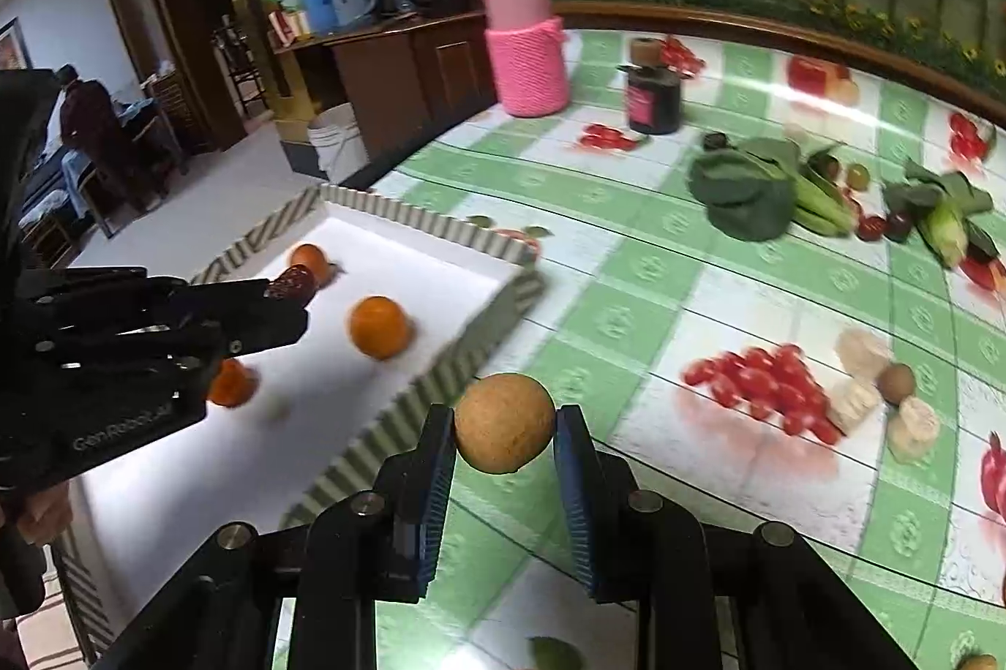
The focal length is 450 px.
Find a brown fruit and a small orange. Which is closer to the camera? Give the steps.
Brown fruit: at (503, 418), depth ~ 10.9 cm
Small orange: at (235, 381), depth ~ 23.3 cm
Depths: 10.9 < 23.3
Closer to the camera: brown fruit
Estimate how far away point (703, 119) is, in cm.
41.1
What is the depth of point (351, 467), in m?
0.175
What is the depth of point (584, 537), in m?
0.072
